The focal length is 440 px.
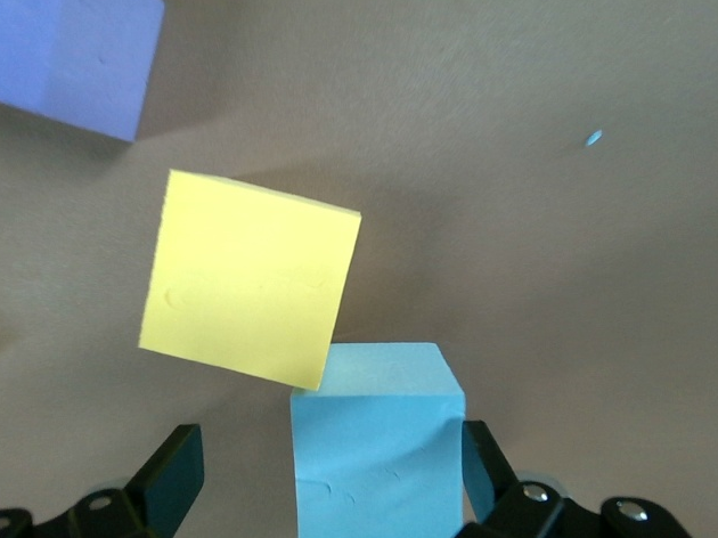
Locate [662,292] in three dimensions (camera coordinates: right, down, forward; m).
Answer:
(0.140, 0.011, 0.201)

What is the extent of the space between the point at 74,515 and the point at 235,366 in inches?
2.24

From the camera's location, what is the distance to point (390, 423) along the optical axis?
14.8 cm

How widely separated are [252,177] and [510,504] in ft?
0.510

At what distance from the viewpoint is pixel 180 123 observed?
0.624ft

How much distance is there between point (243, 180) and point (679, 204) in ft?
0.639

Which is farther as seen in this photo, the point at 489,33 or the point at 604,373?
the point at 604,373

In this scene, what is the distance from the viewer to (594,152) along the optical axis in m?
0.192

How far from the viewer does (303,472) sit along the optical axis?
0.491ft

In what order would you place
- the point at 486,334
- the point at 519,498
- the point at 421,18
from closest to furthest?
the point at 519,498
the point at 421,18
the point at 486,334

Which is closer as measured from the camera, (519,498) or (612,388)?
(519,498)

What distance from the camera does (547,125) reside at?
19.0cm

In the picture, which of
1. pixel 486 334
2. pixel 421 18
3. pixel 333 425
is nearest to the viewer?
pixel 333 425

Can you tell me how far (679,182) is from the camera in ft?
0.635

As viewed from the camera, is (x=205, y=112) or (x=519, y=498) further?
(x=205, y=112)

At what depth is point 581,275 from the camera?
0.655ft

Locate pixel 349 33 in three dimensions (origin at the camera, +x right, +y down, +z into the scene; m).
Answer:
(-0.004, -0.099, 0.184)

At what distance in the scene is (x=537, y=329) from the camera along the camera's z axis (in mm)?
203

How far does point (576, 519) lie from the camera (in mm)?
100

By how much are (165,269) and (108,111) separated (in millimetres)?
76

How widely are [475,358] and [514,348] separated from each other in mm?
19

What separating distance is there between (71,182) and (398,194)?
0.144 m

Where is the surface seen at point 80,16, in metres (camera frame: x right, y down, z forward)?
(-0.091, -0.082, 0.143)
